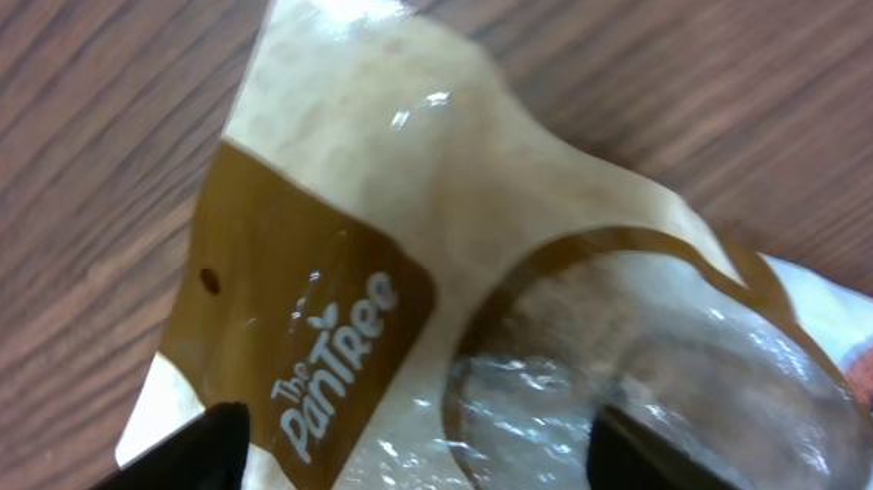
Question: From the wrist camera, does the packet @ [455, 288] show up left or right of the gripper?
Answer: Should be right.

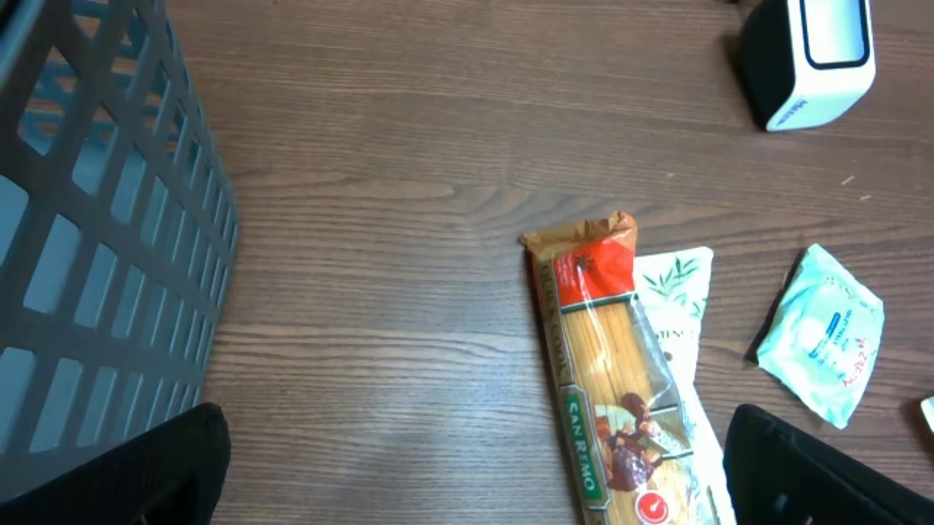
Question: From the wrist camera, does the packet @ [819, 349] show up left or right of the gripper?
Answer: Should be right.

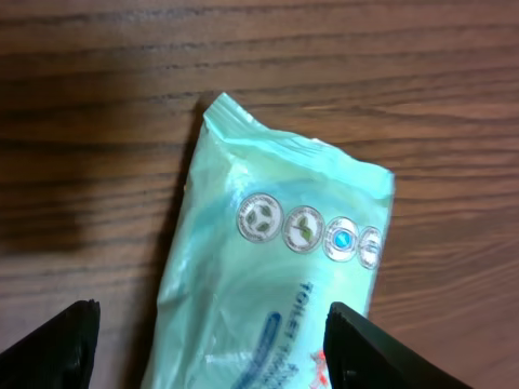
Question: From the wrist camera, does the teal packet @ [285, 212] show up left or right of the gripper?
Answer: Should be right.

